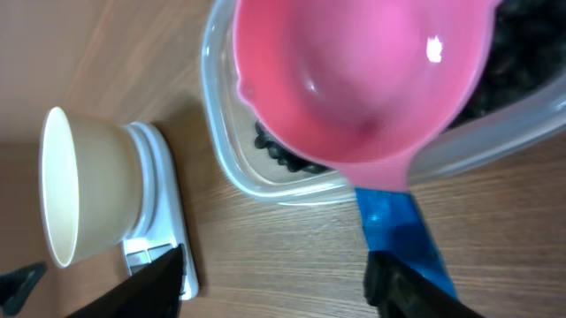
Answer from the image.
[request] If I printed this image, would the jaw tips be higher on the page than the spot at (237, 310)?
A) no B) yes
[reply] B
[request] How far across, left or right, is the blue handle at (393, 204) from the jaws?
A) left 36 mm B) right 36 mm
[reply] B
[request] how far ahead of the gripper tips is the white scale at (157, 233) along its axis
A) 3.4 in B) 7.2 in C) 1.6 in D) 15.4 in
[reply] B
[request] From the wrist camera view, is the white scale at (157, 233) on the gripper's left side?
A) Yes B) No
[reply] A
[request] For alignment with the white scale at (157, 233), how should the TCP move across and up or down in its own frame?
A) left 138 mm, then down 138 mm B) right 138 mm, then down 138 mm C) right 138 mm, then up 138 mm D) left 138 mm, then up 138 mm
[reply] A
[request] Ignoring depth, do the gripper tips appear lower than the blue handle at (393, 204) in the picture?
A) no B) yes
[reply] B
